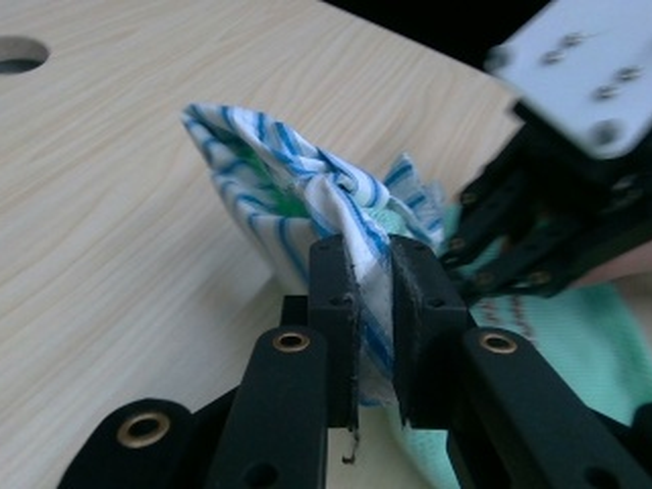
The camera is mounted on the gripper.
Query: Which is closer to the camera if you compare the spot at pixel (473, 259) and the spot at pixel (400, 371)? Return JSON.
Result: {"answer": "spot at pixel (400, 371)"}
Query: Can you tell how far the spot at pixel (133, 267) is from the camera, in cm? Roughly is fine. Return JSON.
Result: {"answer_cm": 22}
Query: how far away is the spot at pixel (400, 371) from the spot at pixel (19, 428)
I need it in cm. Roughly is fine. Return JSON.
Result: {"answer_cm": 16}
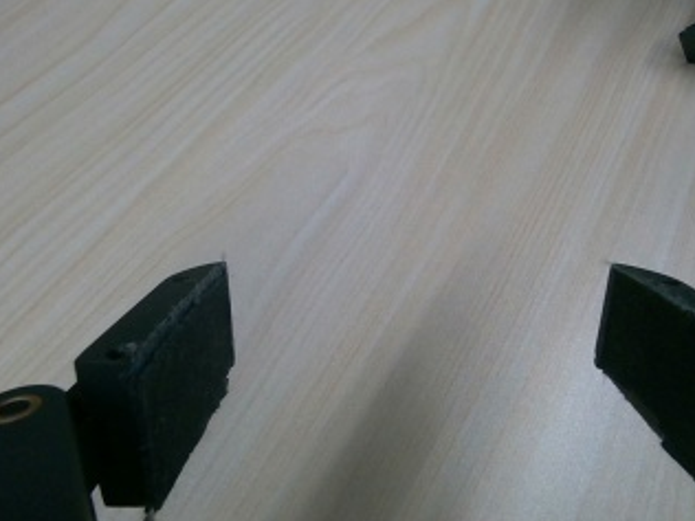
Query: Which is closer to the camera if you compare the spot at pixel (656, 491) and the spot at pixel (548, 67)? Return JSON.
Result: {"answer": "spot at pixel (656, 491)"}
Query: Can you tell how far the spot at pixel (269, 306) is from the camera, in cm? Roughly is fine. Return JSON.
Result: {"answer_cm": 17}
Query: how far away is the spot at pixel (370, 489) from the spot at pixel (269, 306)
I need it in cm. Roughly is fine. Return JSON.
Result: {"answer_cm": 7}
